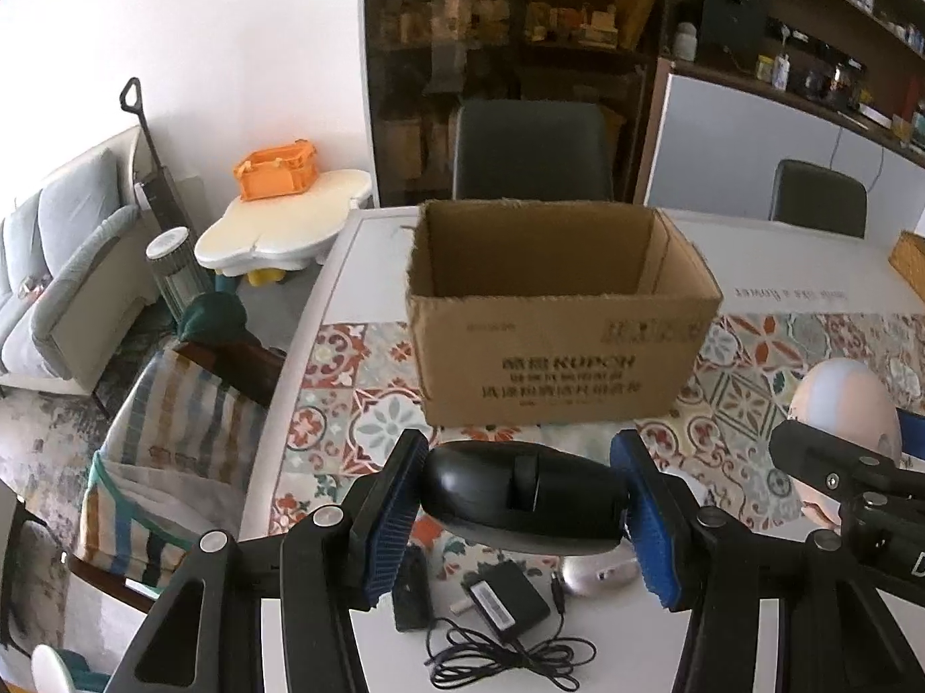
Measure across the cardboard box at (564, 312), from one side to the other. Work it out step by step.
Actual size ≈ 19.9 cm
Edge pixels: (564, 202), (564, 421)
Apparent size = 421 − 202 = 219 px
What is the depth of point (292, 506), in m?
0.297
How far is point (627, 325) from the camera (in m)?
0.291
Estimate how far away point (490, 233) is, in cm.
37.1
